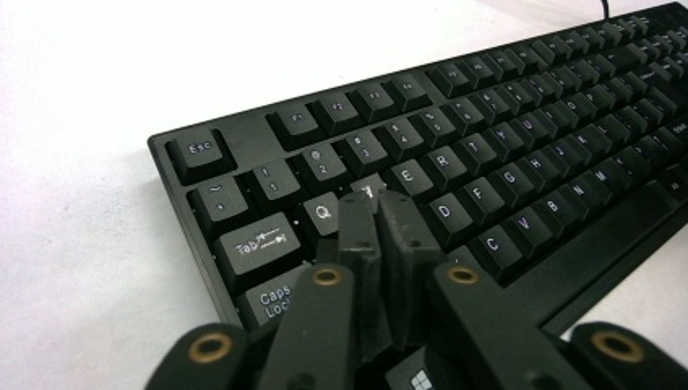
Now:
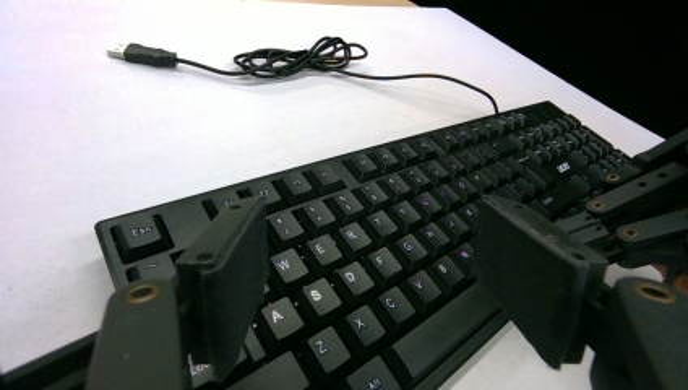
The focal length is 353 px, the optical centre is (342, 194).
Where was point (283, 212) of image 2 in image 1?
[361, 130]
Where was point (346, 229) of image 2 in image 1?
[436, 154]
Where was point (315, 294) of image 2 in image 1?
hidden
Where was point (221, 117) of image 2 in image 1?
[277, 20]
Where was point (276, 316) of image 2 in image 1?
hidden
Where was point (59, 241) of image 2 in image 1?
[111, 158]
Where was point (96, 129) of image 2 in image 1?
[140, 32]
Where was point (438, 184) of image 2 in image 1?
[543, 103]
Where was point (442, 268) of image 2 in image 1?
[551, 206]
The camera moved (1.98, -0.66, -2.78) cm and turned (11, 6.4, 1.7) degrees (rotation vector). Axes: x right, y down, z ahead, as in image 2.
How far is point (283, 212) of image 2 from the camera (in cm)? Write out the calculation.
In image 1: (361, 130)
Lens distortion: small
With the camera's turn undone = (361, 130) rotated by (-11, -6.4, -1.7) degrees = (321, 199)
Parallax in x = 321 - 283 = 38 px
Pixels from centre = 321 - 342 = -21 px
Depth = (focal length × move right - pixels from centre × move ahead) / parallax = (353 × 1.98 - (-21) × (-2.78)) / 38 = (698.94 - 58.38) / 38 = 640.56 / 38 = 16.9 cm
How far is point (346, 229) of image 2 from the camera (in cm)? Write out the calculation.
In image 1: (436, 154)
Lens distortion: small
With the camera's turn undone = (436, 154) rotated by (-11, -6.4, -1.7) degrees = (394, 220)
Parallax in x = 394 - 346 = 48 px
Pixels from centre = 394 - 342 = 52 px
Depth = (focal length × move right - pixels from centre × move ahead) / parallax = (353 × 1.98 - 52 × (-2.78)) / 48 = (698.94 - (-144.56)) / 48 = 843.5 / 48 = 17.6 cm
